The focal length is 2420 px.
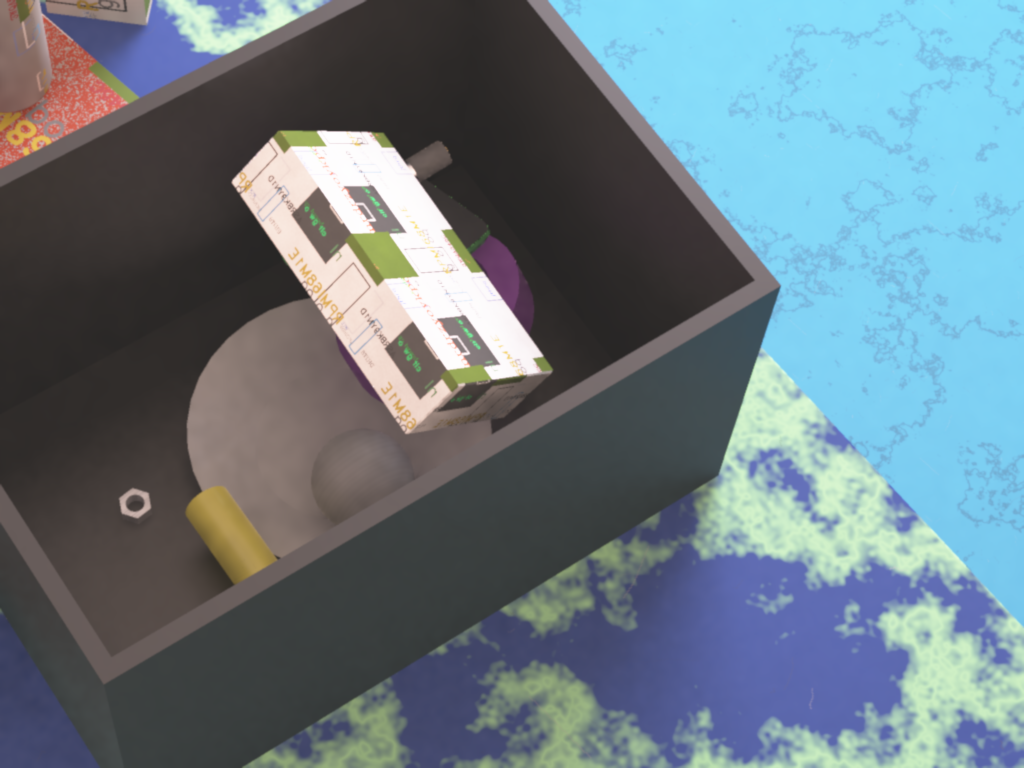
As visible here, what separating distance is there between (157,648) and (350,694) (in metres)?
0.23

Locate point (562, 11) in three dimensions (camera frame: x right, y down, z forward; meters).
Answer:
(0.049, -0.365, 2.373)

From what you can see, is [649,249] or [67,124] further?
[67,124]

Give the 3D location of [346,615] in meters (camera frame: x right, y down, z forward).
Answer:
(-0.082, 0.114, 1.193)

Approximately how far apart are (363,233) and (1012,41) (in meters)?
1.35

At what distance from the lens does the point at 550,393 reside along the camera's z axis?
1398 millimetres

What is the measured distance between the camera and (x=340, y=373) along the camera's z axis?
139.0cm

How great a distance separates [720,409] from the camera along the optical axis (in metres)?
1.29

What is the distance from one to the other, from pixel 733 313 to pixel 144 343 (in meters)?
0.39

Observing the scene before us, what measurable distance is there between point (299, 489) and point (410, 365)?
0.21 m

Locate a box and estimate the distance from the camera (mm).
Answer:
[391, 278], 1183 mm

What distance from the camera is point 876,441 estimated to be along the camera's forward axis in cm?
217.8

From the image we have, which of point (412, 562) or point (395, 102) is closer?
point (412, 562)

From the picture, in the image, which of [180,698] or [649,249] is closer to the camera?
[180,698]

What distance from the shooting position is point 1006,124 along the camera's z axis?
2.35 meters

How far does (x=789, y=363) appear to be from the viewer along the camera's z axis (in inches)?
86.96

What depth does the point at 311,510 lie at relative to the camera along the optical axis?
1.35m

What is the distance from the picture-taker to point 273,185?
120.6 cm
